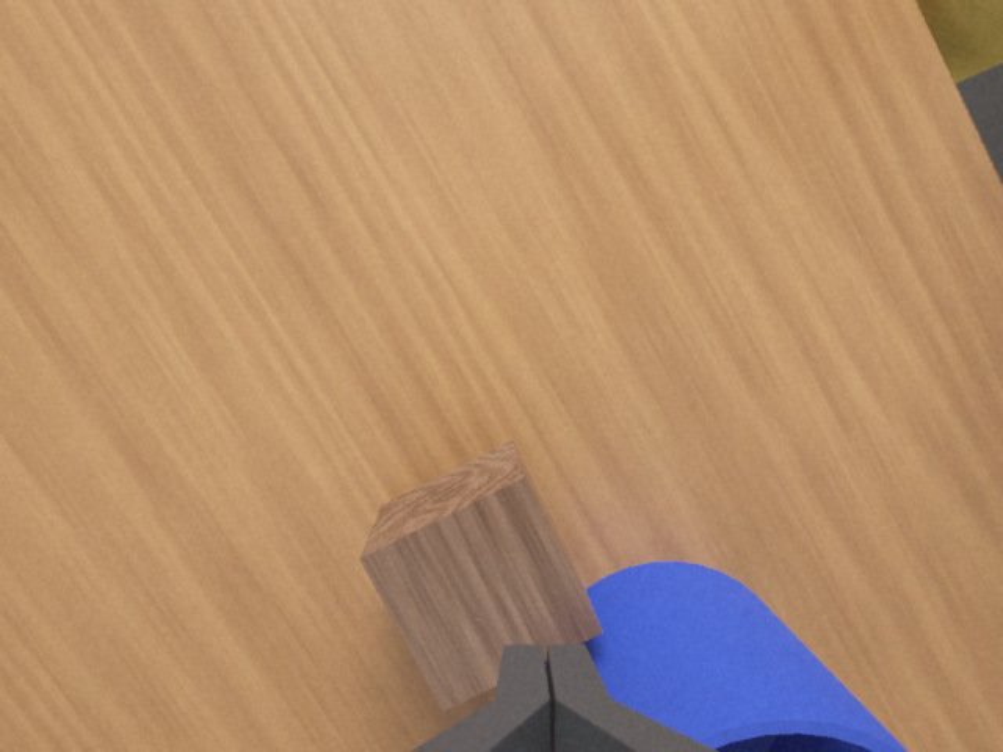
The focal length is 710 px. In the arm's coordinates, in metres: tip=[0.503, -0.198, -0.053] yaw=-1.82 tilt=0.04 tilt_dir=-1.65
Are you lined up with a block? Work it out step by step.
Block: pixel (475, 574)
Going straight down, the gripper lands at: (525, 589)
Error right in the image ~ -0.013 m
Error up in the image ~ 0.005 m
Image right, in the arm's axes = (cos(yaw), sin(yaw)) = (cos(-1.82), sin(-1.82)) = (-0.247, -0.969)
Image up, in the arm's axes = (-sin(yaw), cos(yaw)) = (0.969, -0.247)
Move = error right * image right + error up * image up = -0.013 * (-0.247, -0.969) + 0.005 * (0.969, -0.247) = (0.008, 0.011) m
Goal = tip + move = (0.503, -0.198) + (0.008, 0.011) = (0.511, -0.187) m
Distance to move = sqrt(0.008**2 + 0.011**2) = 0.014 m
Lined up (within 0.02 m)? 0.014 < 0.02, so yes
